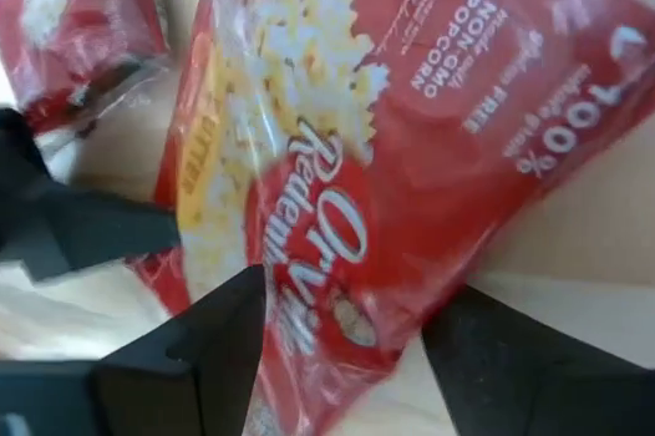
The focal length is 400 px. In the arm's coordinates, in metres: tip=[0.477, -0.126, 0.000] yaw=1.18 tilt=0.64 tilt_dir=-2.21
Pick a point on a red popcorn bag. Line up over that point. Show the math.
Red popcorn bag: pixel (404, 112)
Where the gripper would land: (344, 282)
Offset right in the image ≈ 0.022 m
Offset up in the image ≈ 0.045 m
Image right, in the arm's axes = (cos(yaw), sin(yaw)) = (cos(1.18), sin(1.18)) = (0.381, 0.925)
Image up, in the arm's axes = (-sin(yaw), cos(yaw)) = (-0.925, 0.381)
Move = offset right × image right + offset up × image up = 0.022 × (0.381, 0.925) + 0.045 × (-0.925, 0.381) = (-0.033, 0.037) m
Goal = tip + move = (0.477, -0.126) + (-0.033, 0.037) = (0.444, -0.089) m
Length of the move = √((-0.033)² + 0.037²) = 0.050 m
Lined up before the move (within 0.02 m)? 0.050 ≥ 0.02, so no
